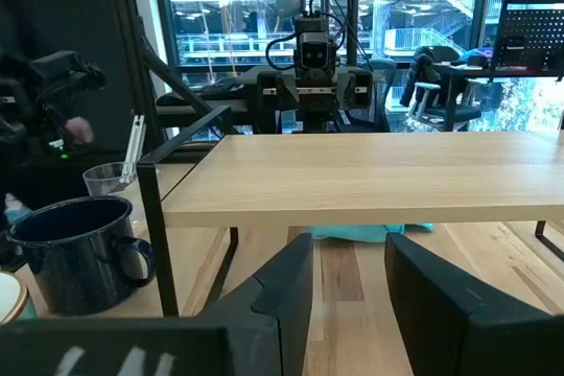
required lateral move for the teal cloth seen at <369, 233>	right
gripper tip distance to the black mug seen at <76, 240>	29.4 centimeters
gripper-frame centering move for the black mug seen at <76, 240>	22.6 centimeters left / 9.1 centimeters down
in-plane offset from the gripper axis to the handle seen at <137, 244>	19.1 centimeters left / 11.2 centimeters down
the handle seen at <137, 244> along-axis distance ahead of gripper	19.6 centimeters
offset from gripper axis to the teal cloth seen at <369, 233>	5.2 centimeters right / 15.1 centimeters down
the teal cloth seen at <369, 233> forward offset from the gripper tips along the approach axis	29.5 centimeters
